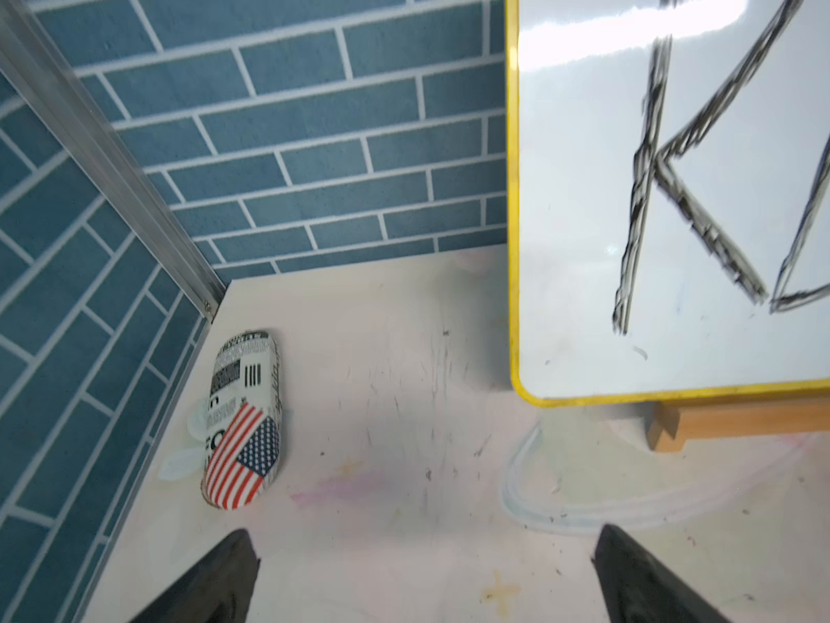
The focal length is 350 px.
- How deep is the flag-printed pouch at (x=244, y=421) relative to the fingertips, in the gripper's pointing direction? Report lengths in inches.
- around 6.1 in
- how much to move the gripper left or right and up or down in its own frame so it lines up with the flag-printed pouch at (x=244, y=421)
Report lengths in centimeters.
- 14.2 cm to the left, 9.5 cm down
